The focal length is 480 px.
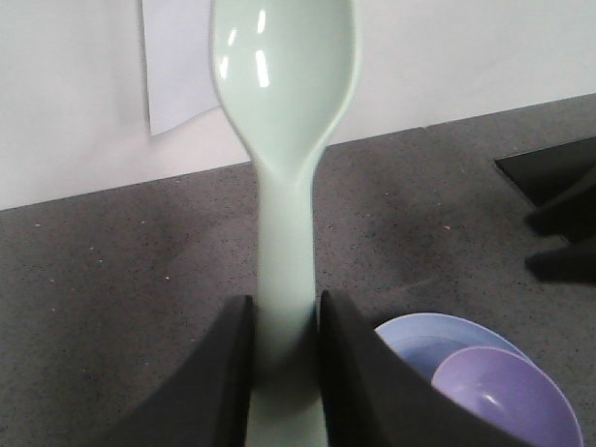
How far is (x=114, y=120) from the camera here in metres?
0.52

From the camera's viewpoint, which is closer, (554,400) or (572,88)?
(554,400)

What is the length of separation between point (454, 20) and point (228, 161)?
1.125 ft

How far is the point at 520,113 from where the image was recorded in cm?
81.1

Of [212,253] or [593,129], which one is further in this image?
[593,129]

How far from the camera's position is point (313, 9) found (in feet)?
0.41

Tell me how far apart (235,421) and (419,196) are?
61.9 cm

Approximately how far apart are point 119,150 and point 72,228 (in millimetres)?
106

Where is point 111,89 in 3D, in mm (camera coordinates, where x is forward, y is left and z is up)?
(489, 194, 140)

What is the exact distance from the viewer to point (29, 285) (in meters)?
0.50

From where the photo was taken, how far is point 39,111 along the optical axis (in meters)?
0.48

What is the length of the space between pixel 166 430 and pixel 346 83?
0.09m

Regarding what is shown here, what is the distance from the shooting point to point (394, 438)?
6.2cm

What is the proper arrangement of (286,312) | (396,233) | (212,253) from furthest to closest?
(396,233) > (212,253) > (286,312)

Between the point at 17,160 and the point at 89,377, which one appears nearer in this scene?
the point at 89,377

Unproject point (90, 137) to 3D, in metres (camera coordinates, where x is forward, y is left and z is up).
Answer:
(0.524, 0.231, 0.096)

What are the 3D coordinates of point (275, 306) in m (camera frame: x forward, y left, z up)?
(0.107, 0.005, -0.018)

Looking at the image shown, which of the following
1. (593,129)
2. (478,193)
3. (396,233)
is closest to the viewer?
(396,233)

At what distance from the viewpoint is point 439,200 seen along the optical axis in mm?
657

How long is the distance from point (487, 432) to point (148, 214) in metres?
0.55

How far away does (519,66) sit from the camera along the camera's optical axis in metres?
0.73

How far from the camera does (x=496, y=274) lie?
23.32 inches

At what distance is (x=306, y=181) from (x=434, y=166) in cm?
61.5
